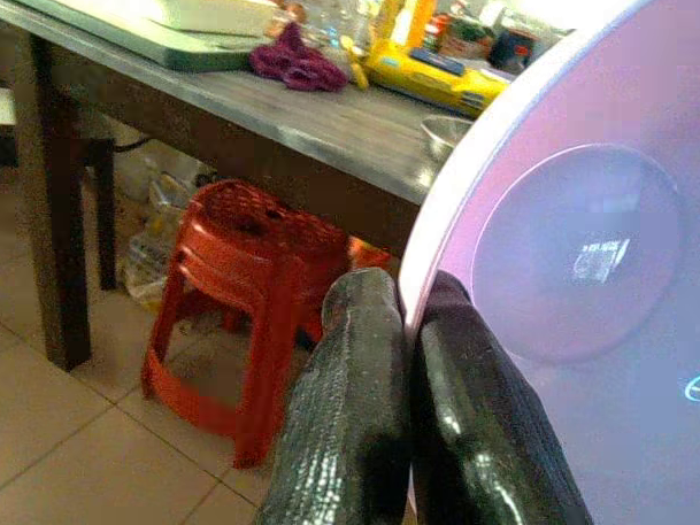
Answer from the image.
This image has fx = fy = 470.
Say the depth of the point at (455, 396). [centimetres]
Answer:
6.1 centimetres
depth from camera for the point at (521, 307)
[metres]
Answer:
0.140 metres
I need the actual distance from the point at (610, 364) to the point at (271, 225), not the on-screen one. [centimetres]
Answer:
67.9 centimetres
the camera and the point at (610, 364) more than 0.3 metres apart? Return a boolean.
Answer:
false
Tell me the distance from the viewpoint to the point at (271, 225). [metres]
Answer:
0.787 metres
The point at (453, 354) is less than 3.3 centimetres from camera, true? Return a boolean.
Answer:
false
